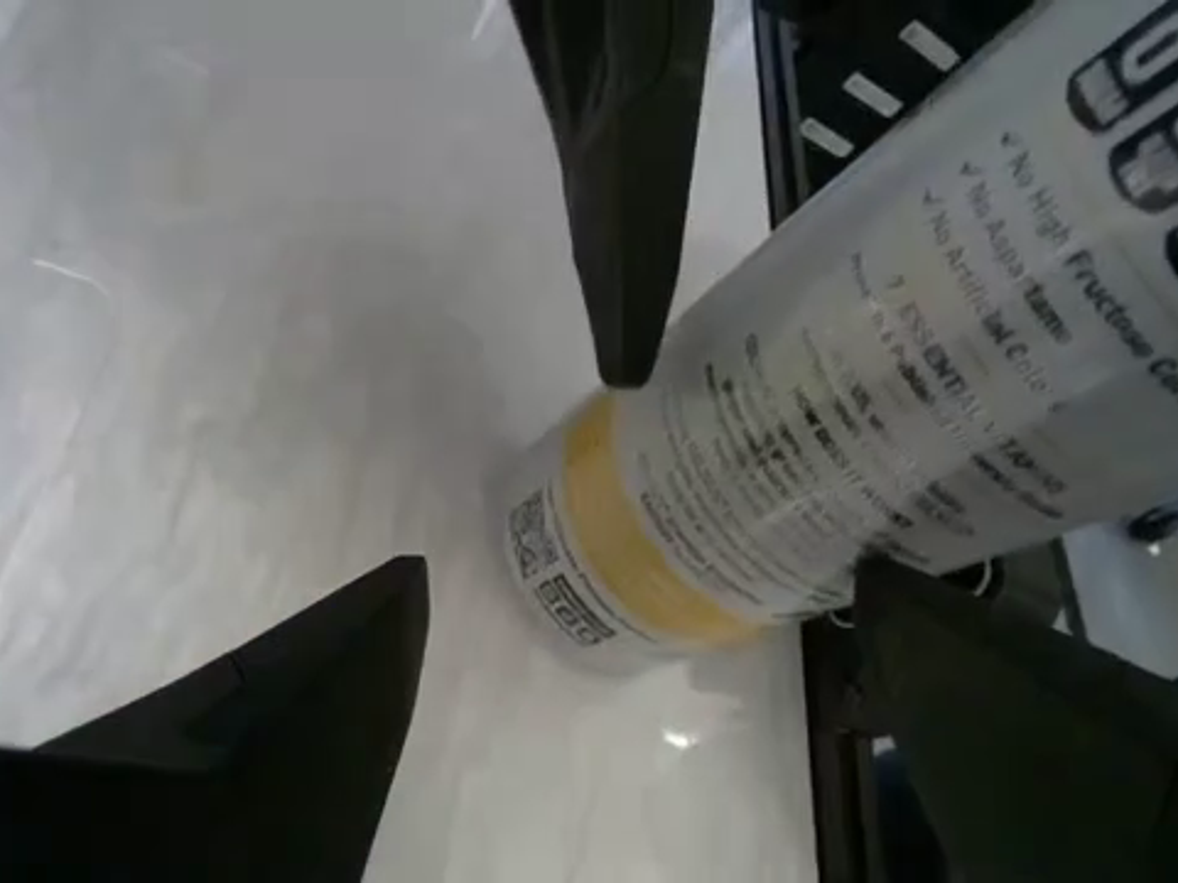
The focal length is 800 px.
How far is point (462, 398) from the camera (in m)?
0.182
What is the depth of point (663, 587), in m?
0.134
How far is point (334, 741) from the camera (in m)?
0.077
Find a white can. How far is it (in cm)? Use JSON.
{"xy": [1017, 344], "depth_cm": 8.4}
